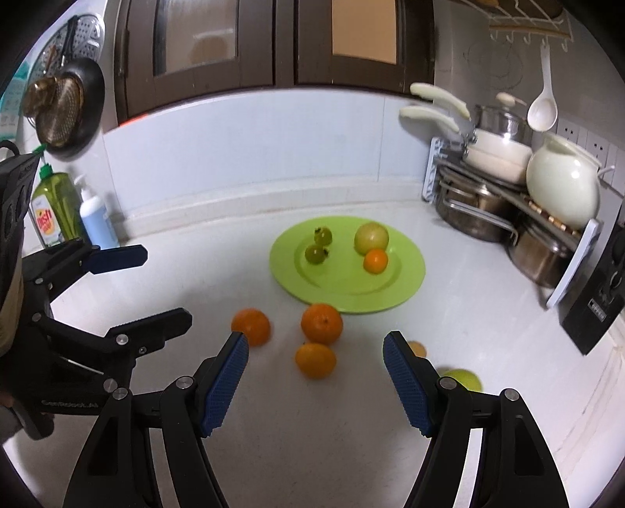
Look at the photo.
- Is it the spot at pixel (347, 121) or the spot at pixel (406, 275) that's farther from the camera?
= spot at pixel (347, 121)
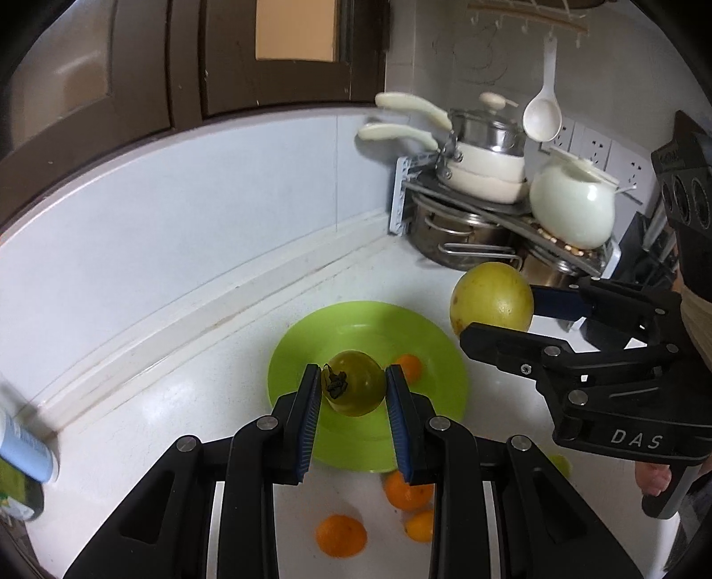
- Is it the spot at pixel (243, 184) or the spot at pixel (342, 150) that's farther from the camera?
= spot at pixel (342, 150)
